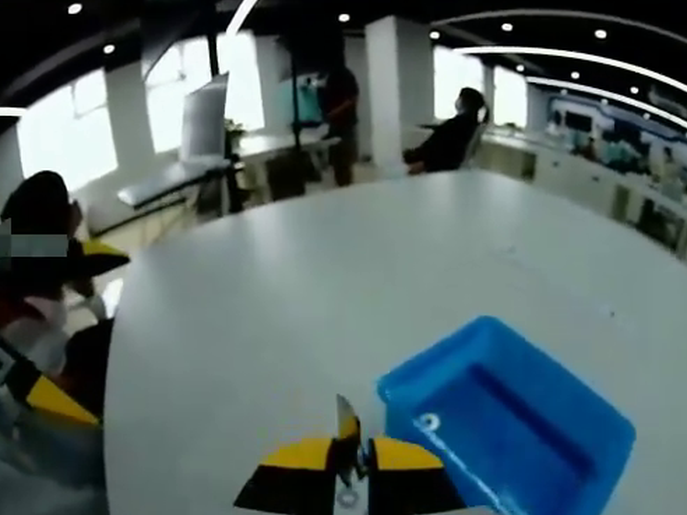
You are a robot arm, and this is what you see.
The camera is separated from point (469, 102) by 1.52 metres.
The camera's distance to point (274, 437) comes out to 0.19 metres.
Along the camera's viewing axis, point (129, 229) is 3.07 metres out.
From the camera, point (374, 69) is more distant than point (464, 514) by 3.22 metres.
Of point (492, 409) and point (393, 92), the shallower in depth is point (492, 409).
